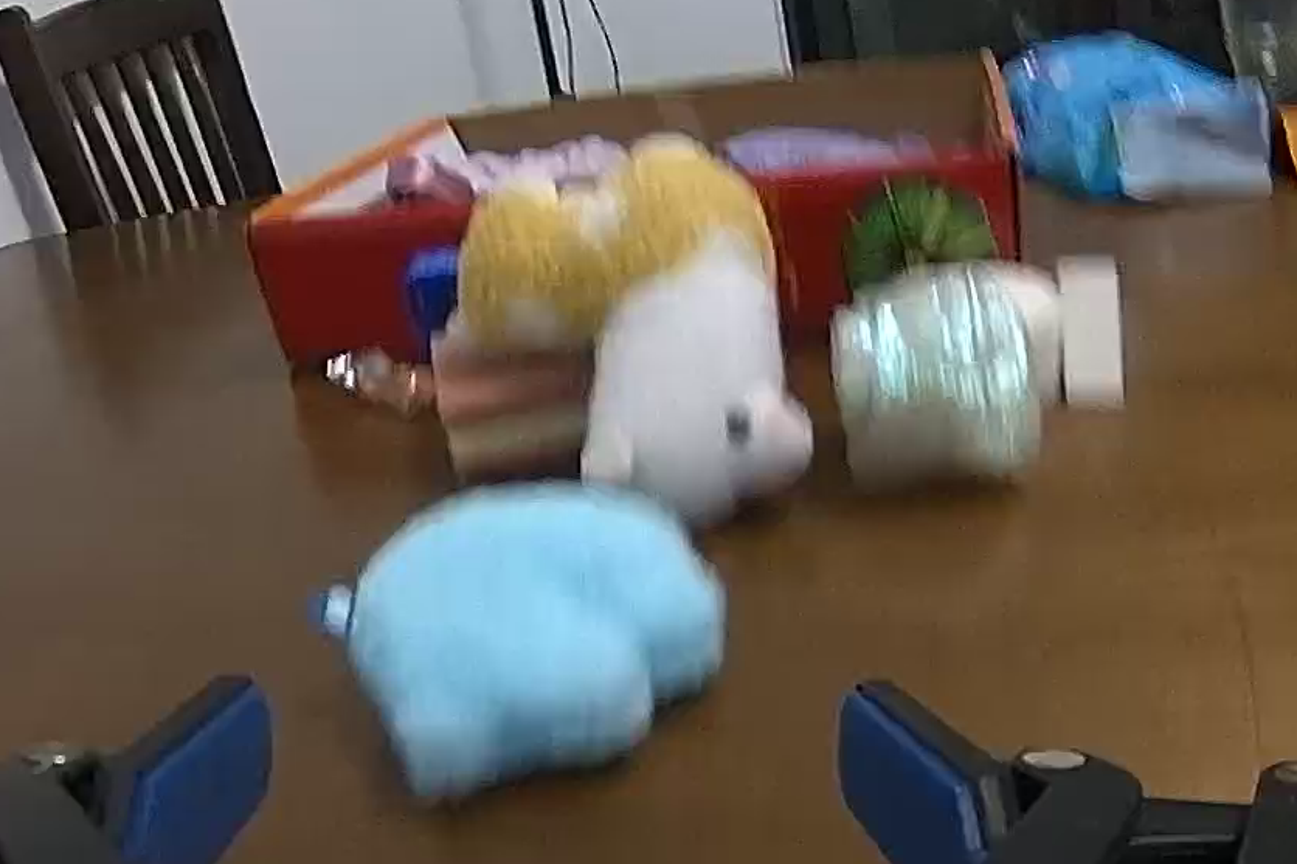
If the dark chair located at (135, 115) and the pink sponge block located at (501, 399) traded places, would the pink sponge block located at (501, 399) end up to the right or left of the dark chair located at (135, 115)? left
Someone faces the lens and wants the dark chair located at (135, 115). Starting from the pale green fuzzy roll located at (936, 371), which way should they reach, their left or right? right
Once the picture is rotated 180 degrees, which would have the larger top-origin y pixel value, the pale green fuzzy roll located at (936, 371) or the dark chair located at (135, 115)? the dark chair
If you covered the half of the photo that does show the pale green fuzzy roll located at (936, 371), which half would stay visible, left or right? left
